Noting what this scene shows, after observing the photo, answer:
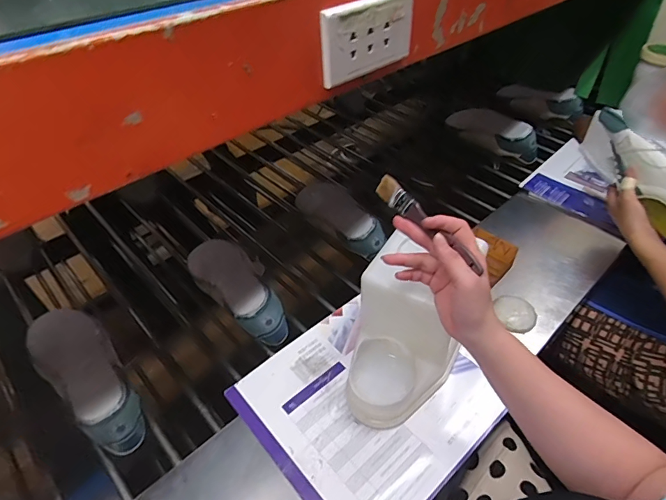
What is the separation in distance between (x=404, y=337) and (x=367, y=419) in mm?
118

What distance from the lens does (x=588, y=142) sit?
993mm

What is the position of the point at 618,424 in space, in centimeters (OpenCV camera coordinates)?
(29.2, 17.9, 41.3)

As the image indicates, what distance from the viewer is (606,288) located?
2.516 feet

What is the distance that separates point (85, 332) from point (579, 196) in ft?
3.126

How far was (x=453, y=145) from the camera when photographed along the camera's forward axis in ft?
3.800

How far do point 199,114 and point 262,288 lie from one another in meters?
0.359

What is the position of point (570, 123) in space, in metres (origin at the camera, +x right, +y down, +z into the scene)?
(0.685, -0.364, 1.171)

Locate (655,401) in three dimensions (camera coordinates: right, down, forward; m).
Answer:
(0.496, 0.234, 0.616)

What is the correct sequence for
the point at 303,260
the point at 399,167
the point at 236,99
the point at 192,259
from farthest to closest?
the point at 399,167 > the point at 303,260 > the point at 192,259 > the point at 236,99

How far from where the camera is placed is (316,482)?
51.8 centimetres

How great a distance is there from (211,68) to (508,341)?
1.246 ft

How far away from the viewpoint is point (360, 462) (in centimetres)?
52.8

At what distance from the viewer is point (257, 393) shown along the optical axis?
61.2cm

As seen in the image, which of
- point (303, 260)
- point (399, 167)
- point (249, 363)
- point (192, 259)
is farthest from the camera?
point (399, 167)

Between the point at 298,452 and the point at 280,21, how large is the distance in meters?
0.483

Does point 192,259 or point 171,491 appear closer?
point 171,491

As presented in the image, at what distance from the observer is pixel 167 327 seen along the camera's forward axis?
1.044 metres

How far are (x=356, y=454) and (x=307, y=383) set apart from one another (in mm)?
122

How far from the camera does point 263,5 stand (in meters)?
0.342

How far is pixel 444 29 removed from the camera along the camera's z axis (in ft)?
1.697

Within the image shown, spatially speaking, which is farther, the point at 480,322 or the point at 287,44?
the point at 480,322

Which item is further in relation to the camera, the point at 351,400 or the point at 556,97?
the point at 556,97
